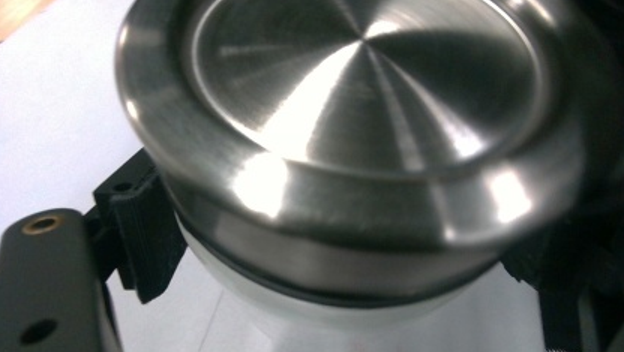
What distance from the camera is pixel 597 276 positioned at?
2.69 inches

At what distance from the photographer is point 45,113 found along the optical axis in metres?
0.274

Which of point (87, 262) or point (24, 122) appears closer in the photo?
point (87, 262)

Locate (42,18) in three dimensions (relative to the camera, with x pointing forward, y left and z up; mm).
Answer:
(344, 287, 168)

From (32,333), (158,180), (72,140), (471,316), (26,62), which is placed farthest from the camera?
(26,62)

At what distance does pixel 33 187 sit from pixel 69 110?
0.078 metres

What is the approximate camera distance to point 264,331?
0.639ft

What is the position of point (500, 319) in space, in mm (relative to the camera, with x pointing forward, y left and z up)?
(207, -121, -92)

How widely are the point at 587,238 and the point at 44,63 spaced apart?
411 millimetres

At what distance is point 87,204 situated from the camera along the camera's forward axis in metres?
0.232

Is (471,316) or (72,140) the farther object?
(72,140)

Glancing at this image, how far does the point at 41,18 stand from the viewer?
34.3 centimetres

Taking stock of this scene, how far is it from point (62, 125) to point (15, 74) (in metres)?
0.085

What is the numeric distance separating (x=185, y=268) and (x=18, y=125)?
0.197 metres

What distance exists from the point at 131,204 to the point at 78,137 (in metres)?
0.247

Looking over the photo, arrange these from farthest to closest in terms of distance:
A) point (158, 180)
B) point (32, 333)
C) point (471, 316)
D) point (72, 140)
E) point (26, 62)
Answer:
point (26, 62)
point (72, 140)
point (471, 316)
point (158, 180)
point (32, 333)

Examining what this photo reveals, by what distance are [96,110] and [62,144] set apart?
0.041 metres

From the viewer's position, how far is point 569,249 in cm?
7.4

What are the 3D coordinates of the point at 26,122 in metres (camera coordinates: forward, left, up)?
(0.267, 0.237, 0.045)

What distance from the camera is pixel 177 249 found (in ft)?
0.292

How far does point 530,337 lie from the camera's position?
0.202m

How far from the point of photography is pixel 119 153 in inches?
10.12

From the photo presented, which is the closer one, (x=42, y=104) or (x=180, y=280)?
(x=180, y=280)
